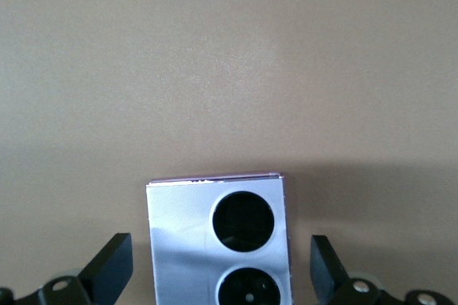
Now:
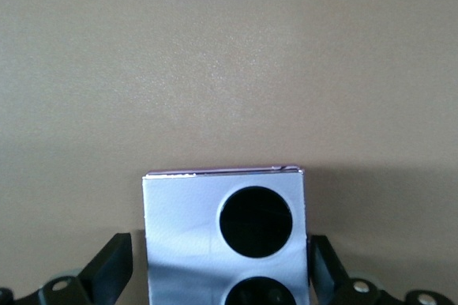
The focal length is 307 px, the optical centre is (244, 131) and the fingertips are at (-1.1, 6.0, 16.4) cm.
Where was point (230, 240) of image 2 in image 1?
[222, 238]
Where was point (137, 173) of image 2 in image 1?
[140, 178]
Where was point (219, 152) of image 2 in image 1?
[212, 160]
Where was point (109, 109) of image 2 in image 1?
[112, 119]
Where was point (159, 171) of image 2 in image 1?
[160, 179]
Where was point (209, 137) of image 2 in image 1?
[203, 148]
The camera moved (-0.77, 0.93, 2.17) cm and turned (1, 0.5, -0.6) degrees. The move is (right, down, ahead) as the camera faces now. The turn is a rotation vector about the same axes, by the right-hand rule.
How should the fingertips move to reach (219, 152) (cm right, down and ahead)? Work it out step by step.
Match in image 1: (212, 160)
Lens distortion: small
Without the rotation = (212, 160) rotated by (-1, -0.5, 0.6) degrees = (209, 165)
Disparity in y = 165 - 152 = 13 px
Pixels from centre = 165 - 131 = 34 px
Depth = (focal length * move down - pixels from centre * move ahead) / disparity = (307 * 0.93 - 34 * 2.17) / 13 = (285.51 - 73.78) / 13 = 211.73 / 13 = 16.3 cm
Right of the camera = (x - centre x) * depth / focal length = (219 - 244) * 16.3 / 307 = -1.3 cm
Down from the camera = (y - centre y) * depth / focal length = (152 - 131) * 16.3 / 307 = 1.1 cm
Offset = (right, down, depth) - fingertips = (-1.3, 1.1, 16.3) - (-1.1, 6.0, 16.4) = (-0.2, -4.9, -0.1) cm
Is that point where the fingertips would close? no
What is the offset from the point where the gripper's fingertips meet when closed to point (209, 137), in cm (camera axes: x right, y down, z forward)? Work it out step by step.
Match in image 1: (203, 148)
Lens distortion: small
Without the rotation = (203, 148) rotated by (-1, -0.5, 0.6) degrees = (200, 153)
Disparity in y = 153 - 137 = 16 px
Pixels from centre = 153 - 131 = 22 px
Depth = (focal length * move down - pixels from centre * move ahead) / disparity = (307 * 0.93 - 22 * 2.17) / 16 = (285.51 - 47.74) / 16 = 237.77 / 16 = 14.9 cm
Right of the camera = (x - centre x) * depth / focal length = (209 - 244) * 14.9 / 307 = -1.7 cm
Down from the camera = (y - centre y) * depth / focal length = (137 - 131) * 14.9 / 307 = 0.3 cm
Offset = (right, down, depth) - fingertips = (-1.7, 0.3, 14.9) - (-1.1, 6.0, 16.4) = (-0.6, -5.7, -1.5) cm
Is that point where the fingertips would close? no
